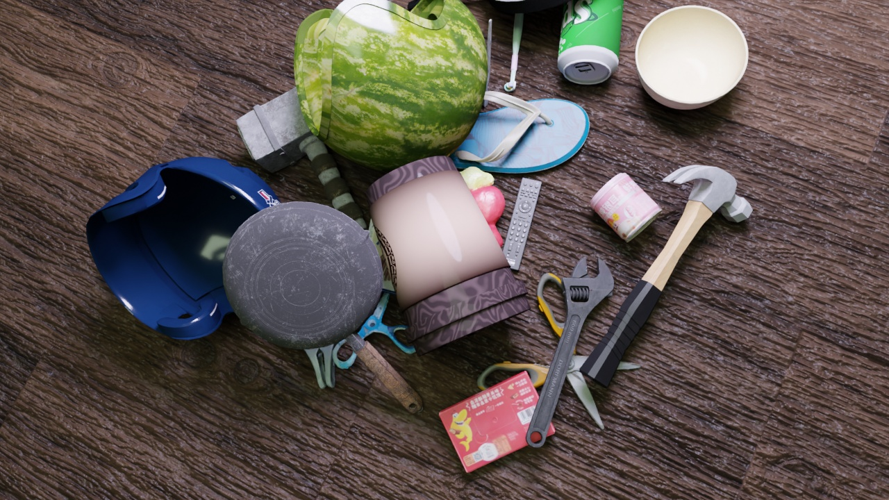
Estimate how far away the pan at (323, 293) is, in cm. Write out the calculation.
Edges: (228, 301), (419, 397)
Real size across the line of sight ≈ 27.8 cm
Size in the image = √((419 - 228)² + (397 - 301)²) = 214 px
Focal length ≈ 640 px
Distance from the camera = focal length × real size / size in the image = 640 × 27.8 / 214 = 83.1 cm
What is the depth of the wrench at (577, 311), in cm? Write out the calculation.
Edges: (605, 263), (526, 440)
Real size across the line of sight ≈ 26.2 cm
Size in the image = √((605 - 526)² + (440 - 263)²) = 194 px
Distance from the camera = focal length × real size / size in the image = 640 × 26.2 / 194 = 86.4 cm
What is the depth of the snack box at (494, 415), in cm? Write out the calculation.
Edges: (449, 438), (538, 394)
Real size across the line of sight ≈ 13.4 cm
Size in the image = √((538 - 449)² + (438 - 394)²) = 99 px
Distance from the camera = focal length × real size / size in the image = 640 × 13.4 / 99 = 86.6 cm
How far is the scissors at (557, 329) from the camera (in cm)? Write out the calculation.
Edges: (554, 273), (481, 390)
Real size across the line of sight ≈ 19.1 cm
Size in the image = √((554 - 481)² + (390 - 273)²) = 138 px
Distance from the camera = focal length × real size / size in the image = 640 × 19.1 / 138 = 88.6 cm
